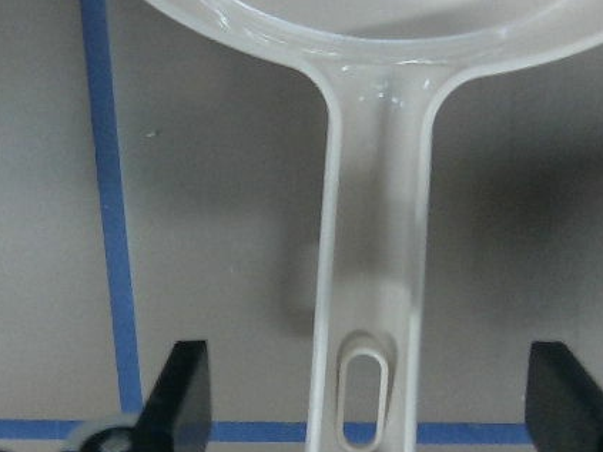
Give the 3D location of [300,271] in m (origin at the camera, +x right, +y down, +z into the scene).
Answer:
(-0.001, 0.019, 0.272)

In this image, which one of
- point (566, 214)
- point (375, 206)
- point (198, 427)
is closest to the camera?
point (198, 427)

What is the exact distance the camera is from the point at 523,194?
26.2 centimetres

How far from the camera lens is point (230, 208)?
0.270 metres

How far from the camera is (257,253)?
10.71 inches

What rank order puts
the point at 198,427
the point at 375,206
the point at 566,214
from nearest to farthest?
the point at 198,427, the point at 375,206, the point at 566,214

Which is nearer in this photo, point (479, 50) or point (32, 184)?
point (479, 50)

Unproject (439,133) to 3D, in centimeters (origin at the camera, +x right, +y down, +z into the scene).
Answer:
(5.5, -3.7, 25.9)

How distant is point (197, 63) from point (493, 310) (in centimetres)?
15.6

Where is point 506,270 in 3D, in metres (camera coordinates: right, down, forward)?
(0.083, 0.018, 0.266)

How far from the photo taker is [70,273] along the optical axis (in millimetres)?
278

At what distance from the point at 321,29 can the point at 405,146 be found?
5.9 cm

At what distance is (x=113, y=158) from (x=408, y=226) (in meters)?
0.126

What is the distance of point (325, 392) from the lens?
21.3 centimetres

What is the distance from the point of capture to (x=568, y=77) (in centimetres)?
25.4

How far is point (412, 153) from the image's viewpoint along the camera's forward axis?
218 mm

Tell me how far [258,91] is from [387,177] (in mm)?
74

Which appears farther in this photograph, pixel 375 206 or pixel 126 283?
pixel 126 283

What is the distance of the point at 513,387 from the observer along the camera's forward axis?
0.894 feet

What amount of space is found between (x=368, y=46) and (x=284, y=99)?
0.049m

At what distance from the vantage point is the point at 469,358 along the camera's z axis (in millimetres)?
272

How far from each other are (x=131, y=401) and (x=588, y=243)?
202mm

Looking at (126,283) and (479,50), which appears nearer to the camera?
(479,50)
